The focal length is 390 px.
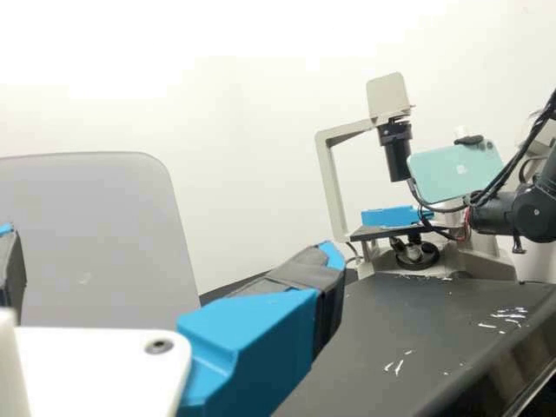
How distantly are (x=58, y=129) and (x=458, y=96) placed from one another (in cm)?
86.1

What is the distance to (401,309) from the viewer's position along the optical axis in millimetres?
404

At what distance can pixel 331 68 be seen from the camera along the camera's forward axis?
3.288 feet

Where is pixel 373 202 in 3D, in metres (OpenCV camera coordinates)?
(0.253, -0.018, 1.004)

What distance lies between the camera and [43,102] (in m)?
0.852

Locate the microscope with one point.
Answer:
[382, 156]

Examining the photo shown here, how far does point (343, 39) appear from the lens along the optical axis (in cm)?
97.1

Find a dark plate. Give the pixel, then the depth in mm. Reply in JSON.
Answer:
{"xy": [434, 330], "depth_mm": 341}

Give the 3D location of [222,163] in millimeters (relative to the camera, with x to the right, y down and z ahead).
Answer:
(-156, -136, 1138)

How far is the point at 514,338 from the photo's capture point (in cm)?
29.7

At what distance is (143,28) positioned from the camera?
1035 millimetres

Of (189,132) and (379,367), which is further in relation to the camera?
(189,132)

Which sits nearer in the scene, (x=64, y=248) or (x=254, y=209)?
(x=64, y=248)

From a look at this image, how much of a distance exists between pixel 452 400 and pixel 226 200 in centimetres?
93.0

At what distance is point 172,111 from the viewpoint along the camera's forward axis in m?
1.055

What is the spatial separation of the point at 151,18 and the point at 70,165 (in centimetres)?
85.2

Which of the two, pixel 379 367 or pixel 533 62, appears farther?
pixel 533 62

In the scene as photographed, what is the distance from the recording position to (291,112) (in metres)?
1.102

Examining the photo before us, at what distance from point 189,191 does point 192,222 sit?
86mm
